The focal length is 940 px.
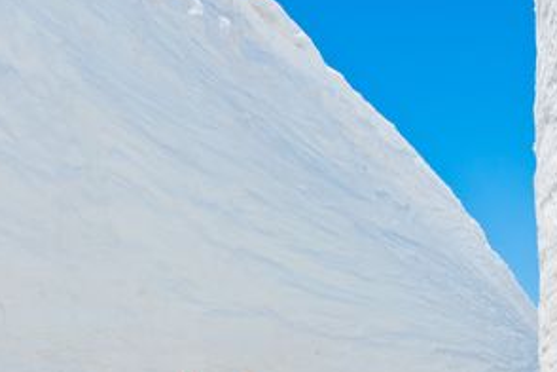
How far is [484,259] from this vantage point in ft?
114

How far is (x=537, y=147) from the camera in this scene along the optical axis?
1153cm

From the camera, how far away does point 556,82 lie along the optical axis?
10.2 meters

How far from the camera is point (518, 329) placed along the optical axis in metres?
32.6
